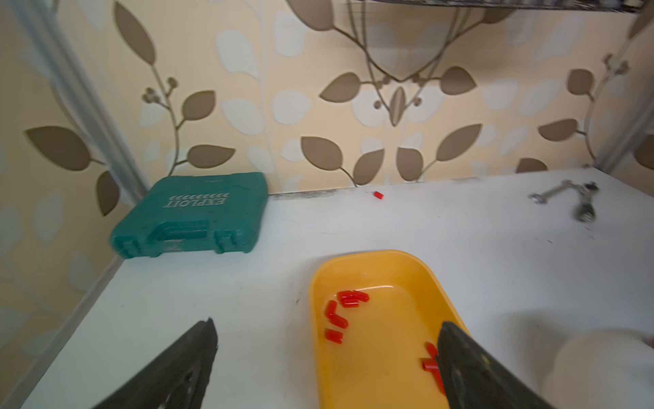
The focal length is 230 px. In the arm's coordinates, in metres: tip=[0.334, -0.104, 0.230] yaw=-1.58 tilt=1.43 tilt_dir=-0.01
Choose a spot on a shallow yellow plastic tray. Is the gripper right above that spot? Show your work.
Shallow yellow plastic tray: pixel (369, 371)
Where the gripper would land: below the picture
Gap right in the picture ≈ 0.051 m
Gap up in the picture ≈ 0.067 m
Picture right, in the arm's axes = (cos(yaw), sin(yaw)) = (cos(-1.58), sin(-1.58)) = (-0.009, -1.000)
Picture up, in the arm's axes = (-sin(yaw), cos(yaw)) = (1.000, -0.009)
Move = gap right × picture right + gap up × picture up = 0.051 × (-0.009, -1.000) + 0.067 × (1.000, -0.009) = (0.067, -0.052) m
Goal = tip + move = (0.334, -0.104) + (0.067, -0.052) = (0.401, -0.156) m
Length of the move = √(0.067² + (-0.052)²) = 0.085 m
Lined up (within 0.02 m)? 0.085 ≥ 0.02, so no
